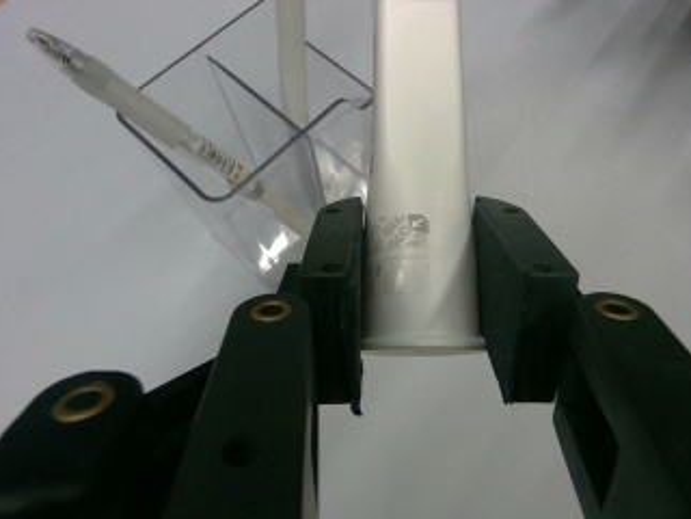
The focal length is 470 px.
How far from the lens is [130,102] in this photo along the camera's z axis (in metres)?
0.17

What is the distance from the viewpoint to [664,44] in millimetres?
301

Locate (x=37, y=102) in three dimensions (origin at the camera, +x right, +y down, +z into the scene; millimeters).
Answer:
(-198, -101, 320)

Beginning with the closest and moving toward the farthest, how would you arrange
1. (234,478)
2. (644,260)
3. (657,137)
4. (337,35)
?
(234,478)
(644,260)
(657,137)
(337,35)

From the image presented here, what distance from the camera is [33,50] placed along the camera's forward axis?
33.7 centimetres

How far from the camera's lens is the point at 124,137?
0.30 metres

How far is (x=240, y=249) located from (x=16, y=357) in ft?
0.45

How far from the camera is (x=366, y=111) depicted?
193mm

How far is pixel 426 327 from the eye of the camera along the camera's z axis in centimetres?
9.2

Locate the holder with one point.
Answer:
(251, 171)

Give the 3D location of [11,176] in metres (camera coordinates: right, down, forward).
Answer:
(-0.200, -0.050, 0.300)

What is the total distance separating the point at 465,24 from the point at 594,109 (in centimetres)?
10.7

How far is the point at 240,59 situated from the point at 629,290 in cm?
22.8

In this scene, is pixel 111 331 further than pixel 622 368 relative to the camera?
Yes

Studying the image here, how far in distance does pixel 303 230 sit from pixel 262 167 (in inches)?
2.54

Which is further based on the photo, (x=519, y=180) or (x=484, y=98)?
(x=484, y=98)

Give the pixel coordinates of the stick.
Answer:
(419, 130)

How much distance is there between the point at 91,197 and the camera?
290 mm

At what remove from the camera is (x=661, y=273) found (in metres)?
0.24
